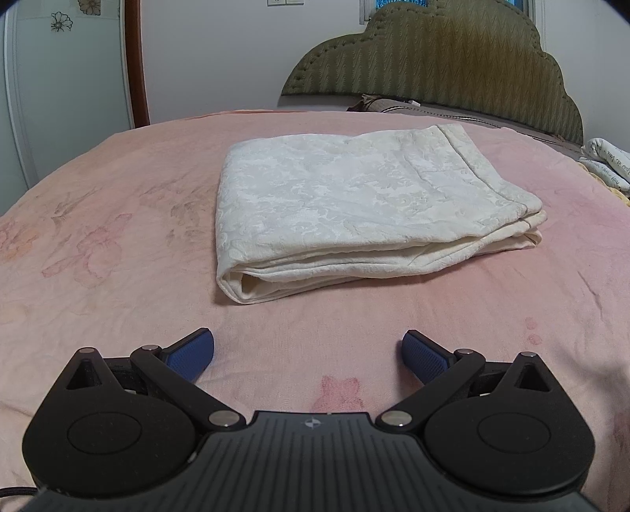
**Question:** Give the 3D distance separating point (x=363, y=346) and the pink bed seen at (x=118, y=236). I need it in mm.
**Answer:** approx. 237 mm

